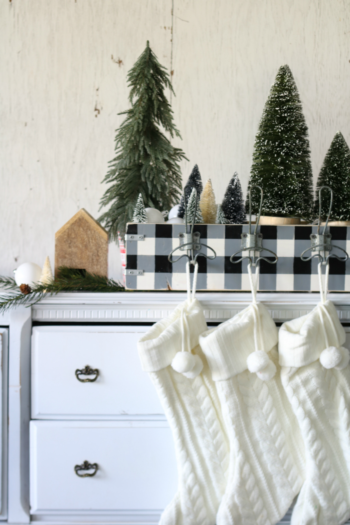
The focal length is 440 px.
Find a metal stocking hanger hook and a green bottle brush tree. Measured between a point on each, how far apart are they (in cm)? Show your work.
Metal stocking hanger hook: pixel (253, 238), depth ≈ 86.5 cm
Green bottle brush tree: pixel (282, 154), depth ≈ 92.9 cm
Difference across the image ≈ 19.2 cm
Depth difference = 92.9 - 86.5 = 6.4 cm
Total distance = sqrt(difference across the image^2 + depth difference^2) = sqrt(19.2^2 + 6.4^2) = 20.2 cm
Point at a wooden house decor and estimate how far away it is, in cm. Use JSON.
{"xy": [82, 244], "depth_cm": 94.7}
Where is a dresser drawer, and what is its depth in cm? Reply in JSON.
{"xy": [115, 460], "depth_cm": 86.9}
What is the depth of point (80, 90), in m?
1.250
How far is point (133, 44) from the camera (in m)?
1.246
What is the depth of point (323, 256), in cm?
87.2
